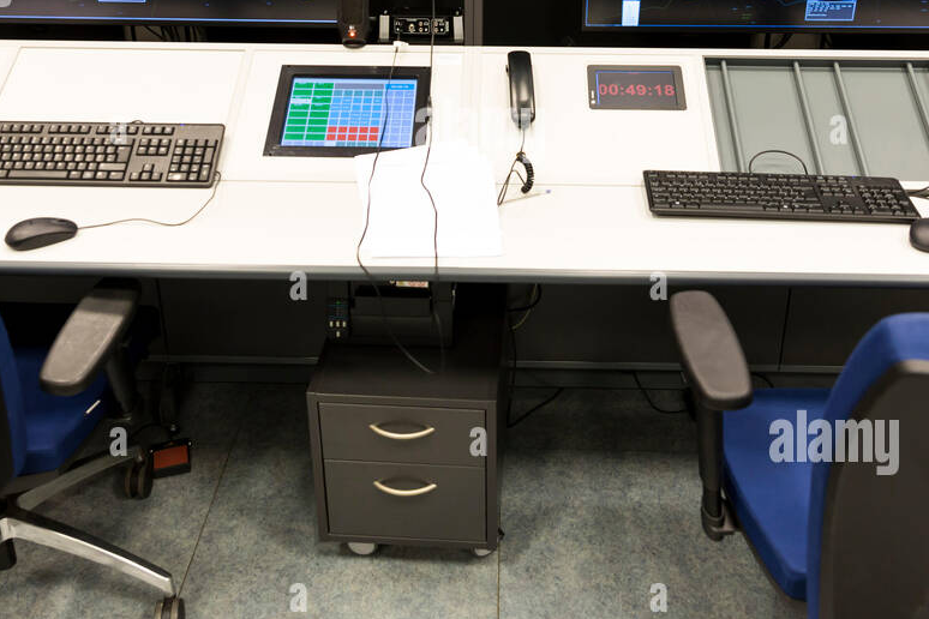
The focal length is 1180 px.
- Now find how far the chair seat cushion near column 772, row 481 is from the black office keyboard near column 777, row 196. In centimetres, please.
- 49.4 centimetres
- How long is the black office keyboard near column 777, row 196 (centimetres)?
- 45.3 centimetres
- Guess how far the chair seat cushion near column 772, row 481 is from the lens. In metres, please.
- 1.771 metres
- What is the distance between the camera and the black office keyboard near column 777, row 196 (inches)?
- 79.1 inches
